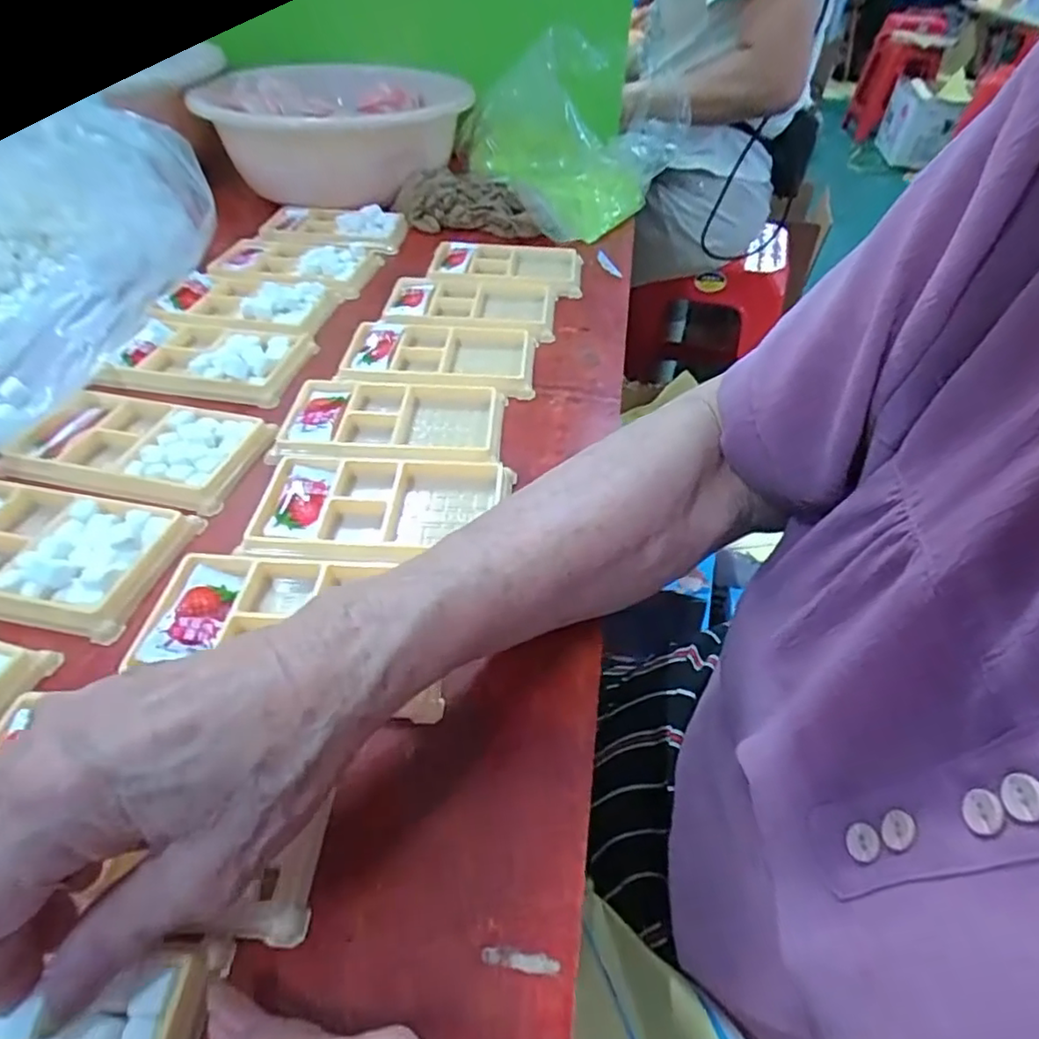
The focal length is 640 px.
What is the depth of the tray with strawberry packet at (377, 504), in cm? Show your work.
Endpoints: (264, 490), (505, 497)
Real span ≈ 13.1 cm
Span in pixels = √((505 - 264)² + (497 - 490)²) = 241 px
Depth = focal length × real span / span in pixels = 640 × 13.1 / 241 = 34.8 cm
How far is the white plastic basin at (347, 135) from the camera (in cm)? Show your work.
Endpoints: (184, 100), (474, 100)
Real span ≈ 30.6 cm
Span in pixels = 474 - 184 = 290 px
Depth = focal length × real span / span in pixels = 640 × 30.6 / 290 = 67.5 cm
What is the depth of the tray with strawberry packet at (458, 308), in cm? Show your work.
Endpoints: (391, 291), (554, 316)
Real span ≈ 13.3 cm
Span in pixels = √((554 - 391)² + (316 - 291)²) = 165 px
Depth = focal length × real span / span in pixels = 640 × 13.3 / 165 = 51.6 cm
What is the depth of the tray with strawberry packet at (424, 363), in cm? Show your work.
Endpoints: (349, 343), (533, 365)
Real span ≈ 13.2 cm
Span in pixels = √((533 - 349)² + (365 - 343)²) = 185 px
Depth = focal length × real span / span in pixels = 640 × 13.2 / 185 = 45.7 cm
